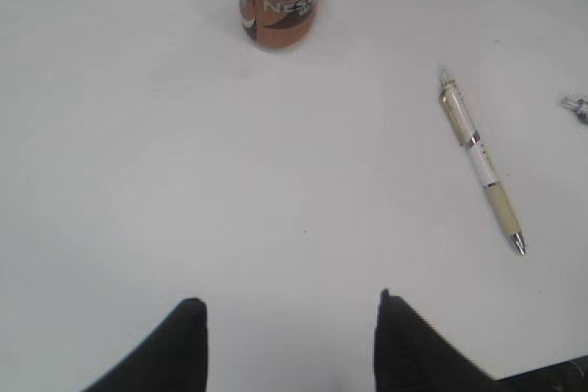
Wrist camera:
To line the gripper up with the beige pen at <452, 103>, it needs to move 12.3 centimetres right.
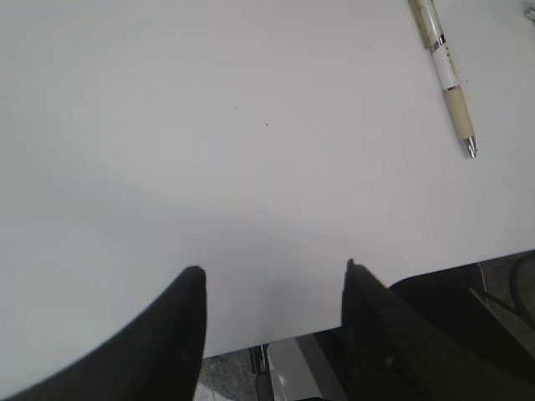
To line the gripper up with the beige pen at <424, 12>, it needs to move 11.2 centimetres right.
